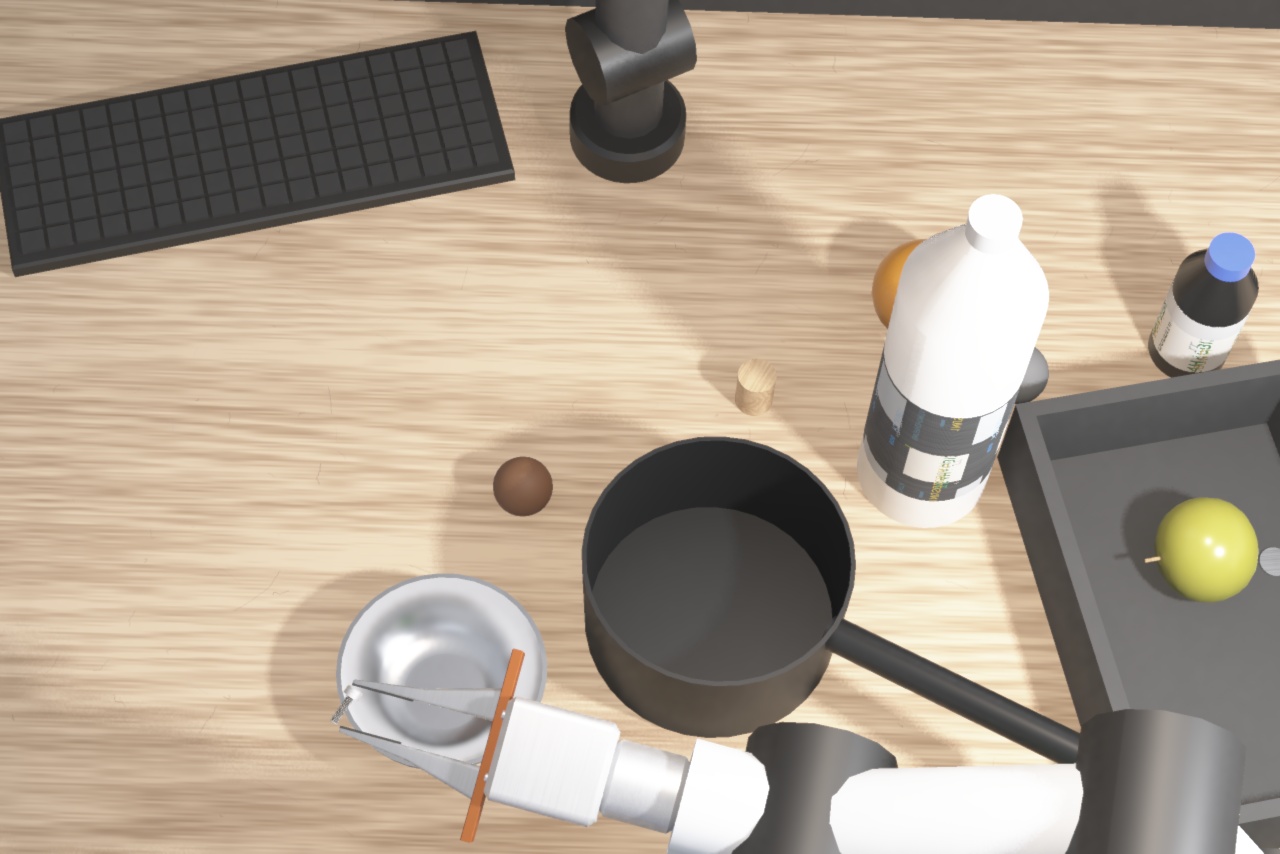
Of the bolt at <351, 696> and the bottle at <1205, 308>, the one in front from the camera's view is the bolt.
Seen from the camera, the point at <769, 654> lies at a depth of 1.52 metres.
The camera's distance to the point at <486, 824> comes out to 1.46 metres.
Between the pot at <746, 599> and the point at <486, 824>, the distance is 0.23 metres.
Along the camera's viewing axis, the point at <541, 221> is 1.67 metres out.
